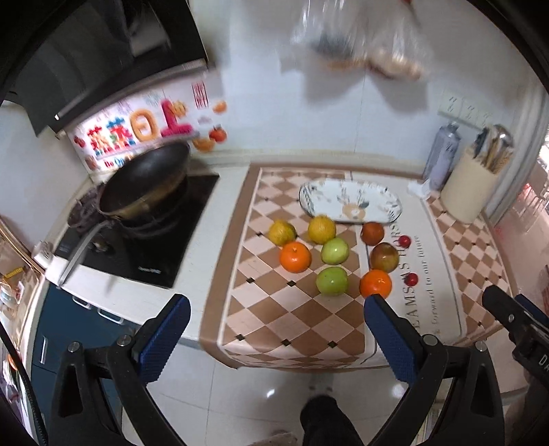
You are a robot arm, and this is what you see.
farthest of the checkered cloth at column 275, row 309 and the surface at column 221, row 212 - the surface at column 221, row 212
the empty patterned oval plate at column 349, row 202 to the surface at column 196, row 352 straight line - 108.1 cm
3D dist the surface at column 151, row 271 to the black wok at column 143, row 182 - 30.4 cm
direct distance the grey spray can at column 441, row 154–the surface at column 245, row 202 - 63.2 cm
the black wok at column 143, row 182 z-depth - 56.1 cm
deeper object, the empty patterned oval plate at column 349, row 202 vs the surface at column 151, row 271 - the empty patterned oval plate at column 349, row 202
the grey spray can at column 441, row 154 depth - 47.7 cm
distance the checkered cloth at column 275, row 309 to the surface at column 217, row 86 - 60.5 cm
